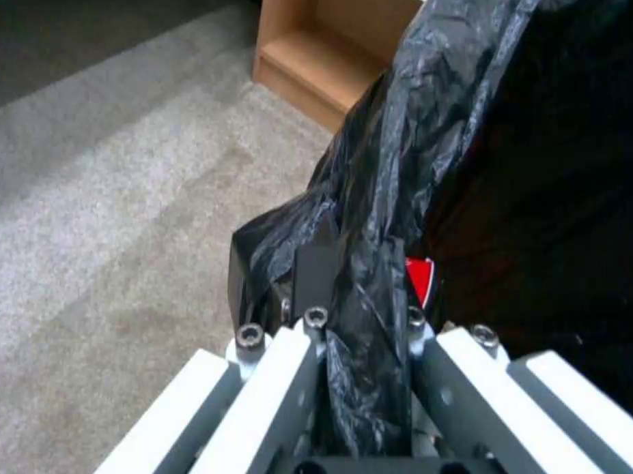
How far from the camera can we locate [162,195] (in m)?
0.55

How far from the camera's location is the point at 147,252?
484 millimetres

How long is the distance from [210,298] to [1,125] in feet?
1.32

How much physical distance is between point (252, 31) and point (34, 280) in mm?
755

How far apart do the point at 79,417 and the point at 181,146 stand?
382 millimetres

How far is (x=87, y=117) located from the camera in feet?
1.92

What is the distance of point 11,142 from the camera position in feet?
1.67

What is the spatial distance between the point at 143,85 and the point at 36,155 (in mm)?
232

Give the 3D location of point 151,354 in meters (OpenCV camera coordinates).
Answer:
(-0.206, 0.109, 0.411)

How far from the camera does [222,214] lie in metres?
0.57

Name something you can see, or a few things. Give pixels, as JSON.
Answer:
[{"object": "black plastic bag", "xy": [394, 172]}]

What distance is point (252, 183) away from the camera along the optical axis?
63.0cm

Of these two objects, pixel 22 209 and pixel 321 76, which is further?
pixel 321 76

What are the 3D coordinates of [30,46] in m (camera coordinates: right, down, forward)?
(-0.553, -0.276, 0.635)

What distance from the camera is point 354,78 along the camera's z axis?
2.779 ft

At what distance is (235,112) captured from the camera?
731 millimetres

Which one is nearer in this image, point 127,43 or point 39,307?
point 39,307

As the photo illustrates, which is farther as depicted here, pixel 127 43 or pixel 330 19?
pixel 330 19
